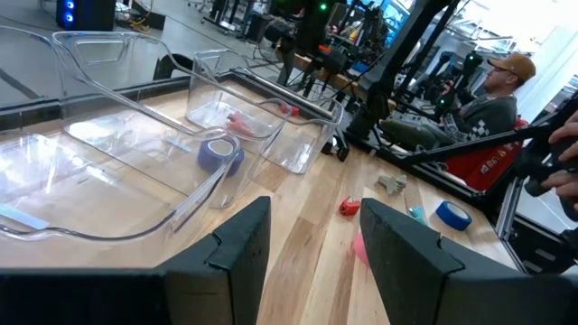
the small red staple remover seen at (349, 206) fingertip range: 352 mm
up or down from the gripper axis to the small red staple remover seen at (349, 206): down
